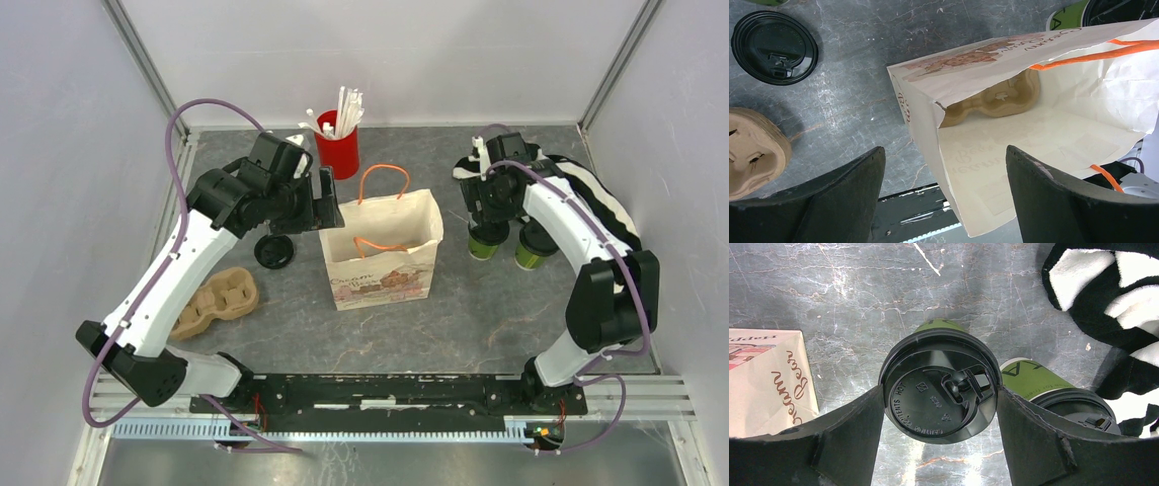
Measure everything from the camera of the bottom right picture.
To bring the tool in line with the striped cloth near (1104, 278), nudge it right.
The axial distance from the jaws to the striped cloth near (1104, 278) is 11.4 cm.
